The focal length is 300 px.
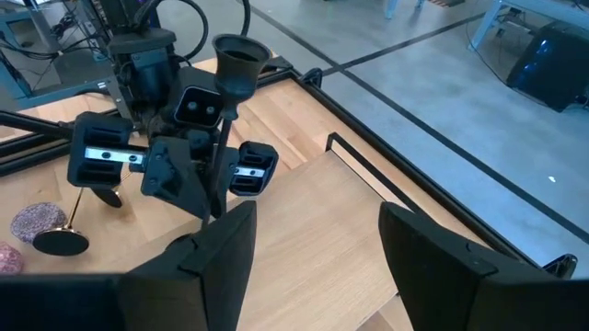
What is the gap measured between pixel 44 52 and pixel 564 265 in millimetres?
2732

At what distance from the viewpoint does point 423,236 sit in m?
0.077

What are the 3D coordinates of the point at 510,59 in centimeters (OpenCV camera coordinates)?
(202.3, -97.9, 275.4)

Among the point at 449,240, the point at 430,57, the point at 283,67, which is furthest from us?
the point at 430,57

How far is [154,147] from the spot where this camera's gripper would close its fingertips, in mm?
197

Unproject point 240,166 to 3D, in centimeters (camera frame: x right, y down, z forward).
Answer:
(-5.8, 0.3, 32.6)

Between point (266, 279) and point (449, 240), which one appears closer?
point (449, 240)

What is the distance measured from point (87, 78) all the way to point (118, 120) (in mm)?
2013

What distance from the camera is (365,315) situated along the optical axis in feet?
0.961

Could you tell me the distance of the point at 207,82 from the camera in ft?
0.918

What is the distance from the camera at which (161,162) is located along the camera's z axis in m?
0.260

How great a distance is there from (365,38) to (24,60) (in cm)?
266.9

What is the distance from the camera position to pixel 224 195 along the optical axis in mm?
260

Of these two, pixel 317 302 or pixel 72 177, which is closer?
pixel 72 177

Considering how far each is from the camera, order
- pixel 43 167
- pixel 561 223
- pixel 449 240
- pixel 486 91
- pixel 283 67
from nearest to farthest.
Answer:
1. pixel 449 240
2. pixel 43 167
3. pixel 283 67
4. pixel 561 223
5. pixel 486 91

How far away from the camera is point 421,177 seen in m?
0.589

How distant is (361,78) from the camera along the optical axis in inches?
94.62

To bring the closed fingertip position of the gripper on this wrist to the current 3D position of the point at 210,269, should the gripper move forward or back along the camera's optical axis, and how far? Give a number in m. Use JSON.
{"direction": "back", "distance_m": 0.046}

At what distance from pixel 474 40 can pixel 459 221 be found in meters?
3.018

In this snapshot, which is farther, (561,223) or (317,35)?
(317,35)

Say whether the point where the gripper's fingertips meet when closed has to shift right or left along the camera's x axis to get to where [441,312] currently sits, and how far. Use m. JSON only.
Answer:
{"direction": "right", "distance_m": 0.025}

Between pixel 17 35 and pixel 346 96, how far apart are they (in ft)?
7.955

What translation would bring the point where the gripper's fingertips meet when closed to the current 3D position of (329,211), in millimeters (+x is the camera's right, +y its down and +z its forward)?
(34, 41, 261)

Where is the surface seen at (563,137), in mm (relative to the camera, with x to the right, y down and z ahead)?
(1898, -187, 2074)

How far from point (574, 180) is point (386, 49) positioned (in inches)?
68.09

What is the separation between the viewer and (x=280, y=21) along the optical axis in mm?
3001

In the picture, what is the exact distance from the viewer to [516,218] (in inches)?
62.91
